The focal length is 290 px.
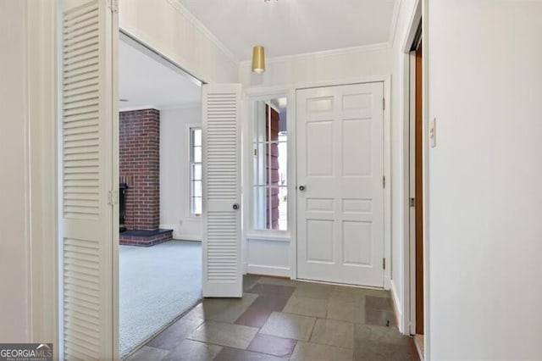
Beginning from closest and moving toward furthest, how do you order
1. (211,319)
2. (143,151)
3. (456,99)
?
(456,99)
(211,319)
(143,151)

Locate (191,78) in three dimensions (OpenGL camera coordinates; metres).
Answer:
(-0.71, 0.92, -2.60)

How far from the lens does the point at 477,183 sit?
83cm

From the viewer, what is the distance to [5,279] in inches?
50.8

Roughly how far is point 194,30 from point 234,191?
4.86 ft

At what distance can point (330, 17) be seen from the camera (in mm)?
2475

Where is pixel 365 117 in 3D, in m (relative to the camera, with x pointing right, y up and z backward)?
(0.98, 0.65, -2.98)

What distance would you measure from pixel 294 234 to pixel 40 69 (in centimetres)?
258

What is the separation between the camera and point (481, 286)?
0.80 meters

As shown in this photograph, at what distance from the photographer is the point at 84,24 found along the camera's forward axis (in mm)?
1457

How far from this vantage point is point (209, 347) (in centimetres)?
191

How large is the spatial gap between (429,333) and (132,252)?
4.38 meters

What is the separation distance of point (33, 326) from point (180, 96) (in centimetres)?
424

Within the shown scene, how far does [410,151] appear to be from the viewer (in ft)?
6.86

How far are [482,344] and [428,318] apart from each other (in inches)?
23.4

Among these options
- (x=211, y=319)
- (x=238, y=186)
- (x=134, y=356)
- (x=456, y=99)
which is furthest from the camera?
(x=238, y=186)

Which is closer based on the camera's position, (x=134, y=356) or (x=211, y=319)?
(x=134, y=356)

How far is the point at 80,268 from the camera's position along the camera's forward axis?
1473 mm

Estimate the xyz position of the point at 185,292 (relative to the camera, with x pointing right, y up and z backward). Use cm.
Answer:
(-84, -111, -285)

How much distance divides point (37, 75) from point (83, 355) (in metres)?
1.36

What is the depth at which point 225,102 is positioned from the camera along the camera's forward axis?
8.84 feet

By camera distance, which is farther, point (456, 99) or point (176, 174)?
point (176, 174)
